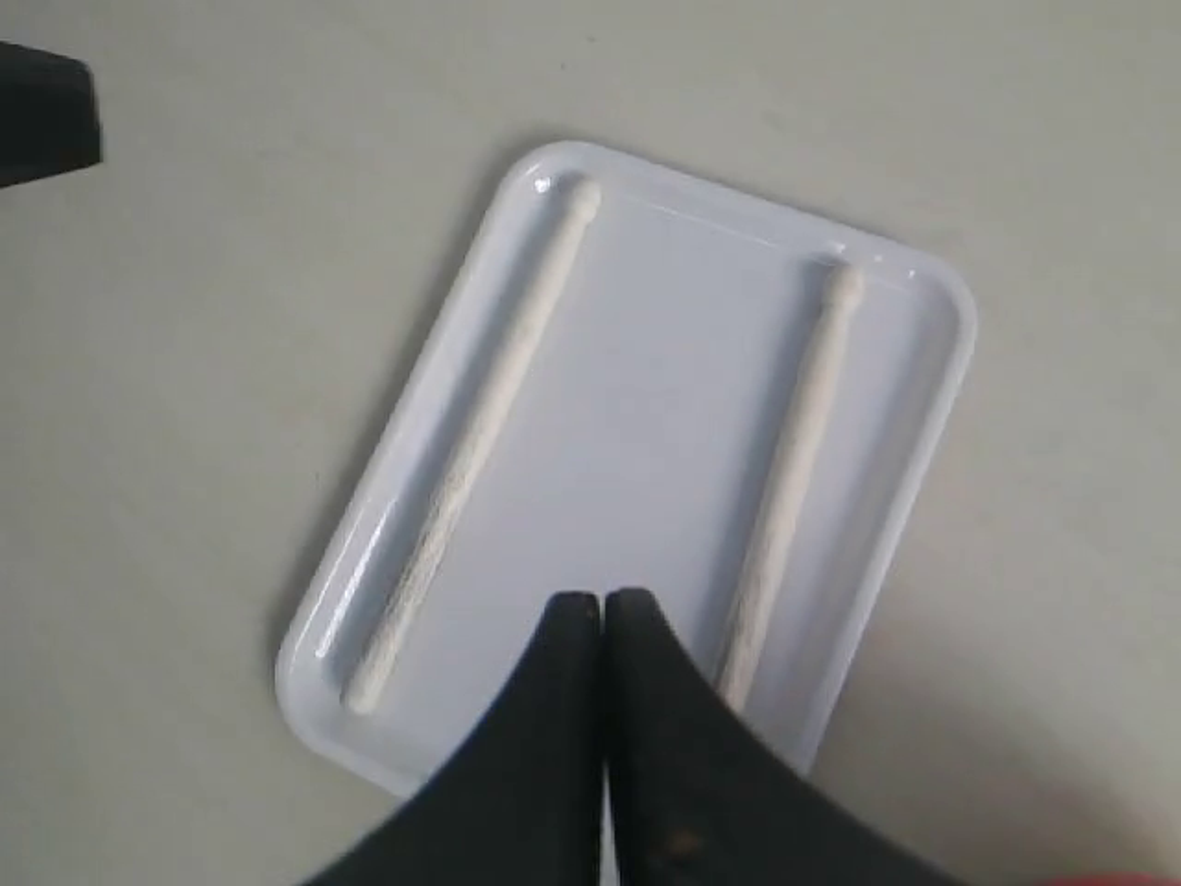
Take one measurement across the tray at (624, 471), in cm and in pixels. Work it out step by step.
Real size ≈ 19.7 cm
Edges: (391, 418), (871, 606)
Apparent size = √((871 − 391)² + (606 − 418)²) = 516 px
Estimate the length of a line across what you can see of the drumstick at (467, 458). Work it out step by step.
Real size ≈ 23.1 cm
Edges: (354, 712), (592, 181)
Apparent size = √((592 − 354)² + (712 − 181)²) = 582 px
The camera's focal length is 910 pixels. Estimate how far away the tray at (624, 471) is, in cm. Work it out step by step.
Distance = focal length × real size / apparent size = 910 × 19.7 / 516 = 34.7 cm
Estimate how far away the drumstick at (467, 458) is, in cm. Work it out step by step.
Distance = focal length × real size / apparent size = 910 × 23.1 / 582 = 36.1 cm
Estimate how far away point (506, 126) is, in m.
0.392
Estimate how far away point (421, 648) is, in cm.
35.2
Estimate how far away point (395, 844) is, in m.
0.066
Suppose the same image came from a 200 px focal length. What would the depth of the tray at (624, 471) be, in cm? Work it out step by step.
Distance = focal length × real size / apparent size = 200 × 19.7 / 516 = 7.6 cm
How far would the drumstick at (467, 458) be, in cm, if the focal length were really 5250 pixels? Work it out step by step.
Distance = focal length × real size / apparent size = 5250 × 23.1 / 582 = 208.4 cm
